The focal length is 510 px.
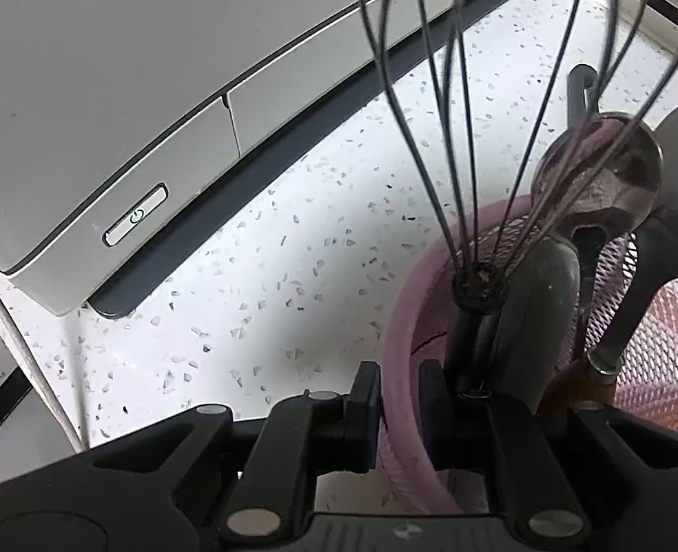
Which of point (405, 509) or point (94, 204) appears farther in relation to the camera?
point (405, 509)

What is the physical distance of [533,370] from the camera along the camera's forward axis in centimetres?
10.4

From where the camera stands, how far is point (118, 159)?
0.150 metres

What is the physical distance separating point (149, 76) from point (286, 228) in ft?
0.323

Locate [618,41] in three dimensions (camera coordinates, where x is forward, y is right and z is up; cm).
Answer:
(28.5, 18.4, 15.8)

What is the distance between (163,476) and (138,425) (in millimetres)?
128

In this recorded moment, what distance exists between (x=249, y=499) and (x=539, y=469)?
0.044 m

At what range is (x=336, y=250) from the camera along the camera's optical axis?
0.715ft

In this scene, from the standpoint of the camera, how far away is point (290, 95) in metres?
0.204

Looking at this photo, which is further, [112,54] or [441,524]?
[112,54]

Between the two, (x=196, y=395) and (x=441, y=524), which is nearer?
(x=441, y=524)

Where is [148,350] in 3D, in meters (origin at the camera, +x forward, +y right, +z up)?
(0.199, -0.078, -0.030)

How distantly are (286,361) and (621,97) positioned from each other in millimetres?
241

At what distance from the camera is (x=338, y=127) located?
244 mm

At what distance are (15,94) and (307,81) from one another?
0.422 feet

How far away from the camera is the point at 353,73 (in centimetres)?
23.1

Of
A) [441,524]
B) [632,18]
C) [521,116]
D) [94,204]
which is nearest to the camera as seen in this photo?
[441,524]

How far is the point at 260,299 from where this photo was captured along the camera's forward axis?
0.209m

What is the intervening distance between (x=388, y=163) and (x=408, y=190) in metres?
0.017

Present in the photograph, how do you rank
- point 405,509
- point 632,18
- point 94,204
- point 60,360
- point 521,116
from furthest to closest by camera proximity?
point 632,18 → point 521,116 → point 60,360 → point 405,509 → point 94,204

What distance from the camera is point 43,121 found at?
0.380 feet

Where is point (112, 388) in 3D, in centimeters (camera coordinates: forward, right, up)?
(19.2, -9.2, -4.5)

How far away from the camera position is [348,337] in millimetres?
203
